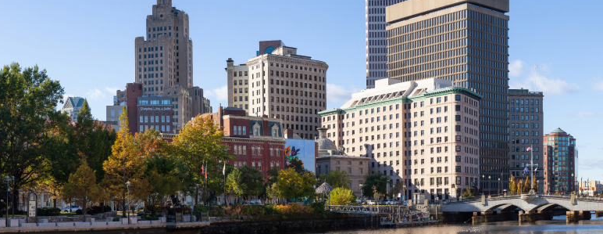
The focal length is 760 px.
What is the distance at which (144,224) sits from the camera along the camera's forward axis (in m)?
79.8

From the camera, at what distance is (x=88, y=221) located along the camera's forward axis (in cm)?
7524

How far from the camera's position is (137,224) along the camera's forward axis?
7943cm

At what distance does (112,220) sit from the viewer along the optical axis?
78293 millimetres

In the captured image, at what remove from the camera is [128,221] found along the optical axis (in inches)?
3097

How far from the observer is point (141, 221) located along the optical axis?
80.8 metres

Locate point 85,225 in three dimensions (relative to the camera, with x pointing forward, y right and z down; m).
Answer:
(74.24, -20.79, 10.47)

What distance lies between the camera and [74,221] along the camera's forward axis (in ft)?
252

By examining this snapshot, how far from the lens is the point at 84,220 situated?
76590 mm

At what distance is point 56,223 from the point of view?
7259 centimetres
